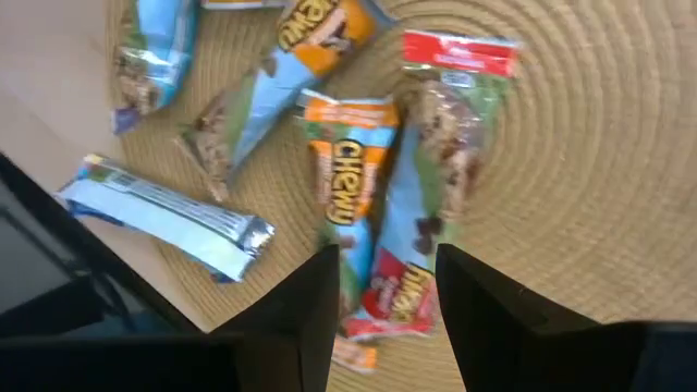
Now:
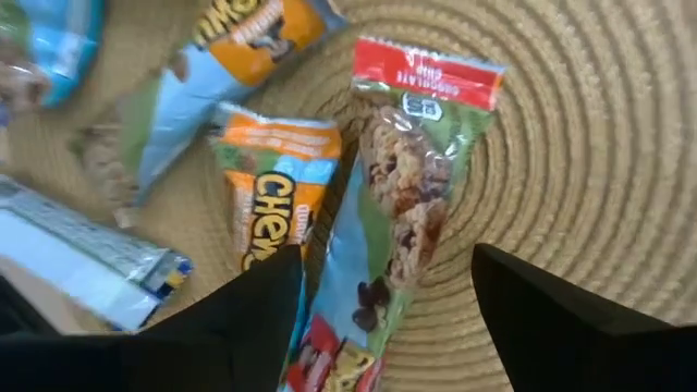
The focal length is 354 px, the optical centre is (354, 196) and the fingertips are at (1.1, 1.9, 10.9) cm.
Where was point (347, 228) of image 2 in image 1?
[404, 179]
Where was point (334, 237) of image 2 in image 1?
[393, 188]
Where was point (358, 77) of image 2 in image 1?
[408, 61]
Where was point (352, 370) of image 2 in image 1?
[415, 286]
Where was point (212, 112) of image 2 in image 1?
[296, 98]
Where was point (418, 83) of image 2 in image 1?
[453, 61]
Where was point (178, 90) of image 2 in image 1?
[268, 85]
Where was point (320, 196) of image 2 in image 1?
[383, 156]
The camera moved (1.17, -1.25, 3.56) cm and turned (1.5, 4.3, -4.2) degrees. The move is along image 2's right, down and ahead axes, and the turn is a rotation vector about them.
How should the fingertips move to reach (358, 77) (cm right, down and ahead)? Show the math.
In image 1: (408, 61)
Lens distortion: small
Without the rotation = (408, 61) rotated by (-1.5, -4.3, 4.2) degrees = (390, 76)
Shift in x = 390 − 358 = 32 px
Pixels from centre = 390 − 354 = 36 px
Depth = (focal length × move right − pixels from centre × move ahead) / shift = (354 × 1.17 − 36 × 3.56) / 32 = (414.18 − 128.16) / 32 = 286.02 / 32 = 8.9 cm
Right of the camera = (x − centre x) × depth / focal length = (358 − 354) × 8.9 / 354 = 0.1 cm
Down from the camera = (y − centre y) × depth / focal length = (77 − 196) × 8.9 / 354 = -3.0 cm
Offset = (right, down, depth) − fingertips = (0.1, -3.0, 8.9) − (1.1, 1.9, 10.9) = (-1.0, -4.9, -2.0) cm
Between the fingers? no
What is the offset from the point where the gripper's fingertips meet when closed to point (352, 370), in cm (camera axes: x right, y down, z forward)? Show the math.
In image 1: (415, 286)
Lens distortion: small
Without the rotation = (415, 286) rotated by (-1.5, -4.3, 4.2) degrees = (381, 298)
Shift in y = 298 − 370 = -72 px
Pixels from centre = 298 − 196 = 102 px
Depth = (focal length × move down − pixels from centre × move ahead) / shift = (354 × (-1.25) − 102 × 3.56) / (-72) = (-442.5 − 363.12) / (-72) = -805.62 / (-72) = 11.2 cm
Right of the camera = (x − centre x) × depth / focal length = (352 − 354) × 11.2 / 354 = -0.1 cm
Down from the camera = (y − centre y) × depth / focal length = (370 − 196) × 11.2 / 354 = 5.5 cm
Offset = (right, down, depth) − fingertips = (-0.1, 5.5, 11.2) − (1.1, 1.9, 10.9) = (-1.2, 3.6, 0.3) cm
Between the fingers? no
